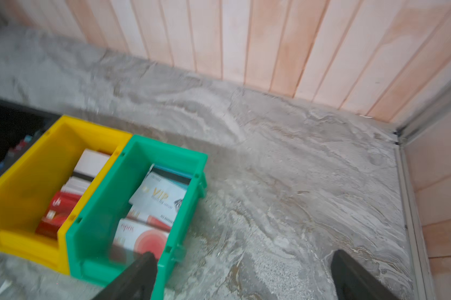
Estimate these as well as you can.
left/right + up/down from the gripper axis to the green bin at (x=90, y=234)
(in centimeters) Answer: 19.5 centimeters left, 9.3 centimeters down
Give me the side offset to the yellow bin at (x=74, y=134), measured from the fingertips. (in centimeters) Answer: 28.0 centimeters left
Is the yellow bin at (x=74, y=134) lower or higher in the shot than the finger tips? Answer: higher
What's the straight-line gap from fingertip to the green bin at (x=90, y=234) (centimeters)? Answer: 23.8 centimeters
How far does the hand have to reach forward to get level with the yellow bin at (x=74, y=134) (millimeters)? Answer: 215 millimeters
